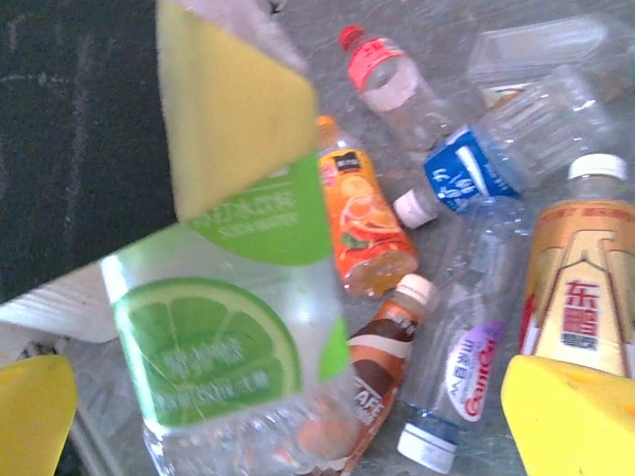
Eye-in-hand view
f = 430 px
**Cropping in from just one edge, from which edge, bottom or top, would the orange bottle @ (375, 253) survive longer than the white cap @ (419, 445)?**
bottom

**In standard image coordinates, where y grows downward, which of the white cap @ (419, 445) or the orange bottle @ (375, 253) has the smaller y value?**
the orange bottle

